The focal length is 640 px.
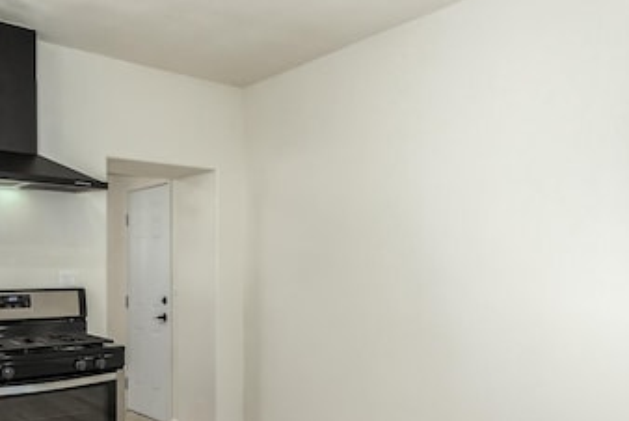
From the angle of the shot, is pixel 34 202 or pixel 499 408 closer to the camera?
pixel 499 408

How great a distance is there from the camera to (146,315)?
212 inches

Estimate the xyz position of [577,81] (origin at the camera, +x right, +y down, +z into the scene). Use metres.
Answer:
(1.09, -0.53, 2.63)

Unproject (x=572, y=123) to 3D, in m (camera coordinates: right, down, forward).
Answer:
(1.07, -0.35, 2.64)

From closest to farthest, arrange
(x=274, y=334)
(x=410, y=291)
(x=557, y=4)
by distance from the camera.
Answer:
(x=557, y=4) → (x=410, y=291) → (x=274, y=334)

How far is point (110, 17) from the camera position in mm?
3413

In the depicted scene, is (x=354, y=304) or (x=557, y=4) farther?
(x=354, y=304)

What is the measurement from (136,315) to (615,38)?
438cm

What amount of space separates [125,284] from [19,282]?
7.02ft

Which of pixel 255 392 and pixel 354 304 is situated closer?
pixel 354 304

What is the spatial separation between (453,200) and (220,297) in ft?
6.49

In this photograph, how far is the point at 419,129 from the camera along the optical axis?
331 cm

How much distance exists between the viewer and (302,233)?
402 cm

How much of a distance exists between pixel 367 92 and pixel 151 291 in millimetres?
2697

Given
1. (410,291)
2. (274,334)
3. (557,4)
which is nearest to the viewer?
(557,4)

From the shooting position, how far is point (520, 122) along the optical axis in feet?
9.30

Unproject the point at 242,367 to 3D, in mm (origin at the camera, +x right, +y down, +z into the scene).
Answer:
(-506, 1123, 4471)

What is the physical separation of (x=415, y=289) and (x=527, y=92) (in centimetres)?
111

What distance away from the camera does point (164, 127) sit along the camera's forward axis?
14.0ft

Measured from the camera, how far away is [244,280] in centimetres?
450

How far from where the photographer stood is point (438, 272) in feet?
10.3

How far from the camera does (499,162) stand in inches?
114

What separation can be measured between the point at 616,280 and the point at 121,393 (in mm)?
2404
